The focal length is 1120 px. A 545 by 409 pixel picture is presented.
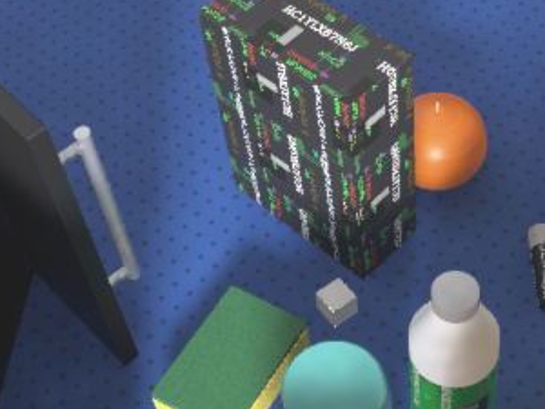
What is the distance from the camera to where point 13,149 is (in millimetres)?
707

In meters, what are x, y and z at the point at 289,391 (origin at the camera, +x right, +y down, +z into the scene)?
(0.011, 0.115, 0.689)

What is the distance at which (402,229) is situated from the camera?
0.900 m

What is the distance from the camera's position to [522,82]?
1.009m

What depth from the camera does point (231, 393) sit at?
2.654 feet

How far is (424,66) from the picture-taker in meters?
1.035

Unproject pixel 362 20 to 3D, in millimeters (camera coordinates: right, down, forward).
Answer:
(88, -179, 1081)

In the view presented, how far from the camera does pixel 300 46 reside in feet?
2.542

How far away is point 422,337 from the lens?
0.711 m

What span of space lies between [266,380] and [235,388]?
2.3 centimetres

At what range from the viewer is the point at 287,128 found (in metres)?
0.821
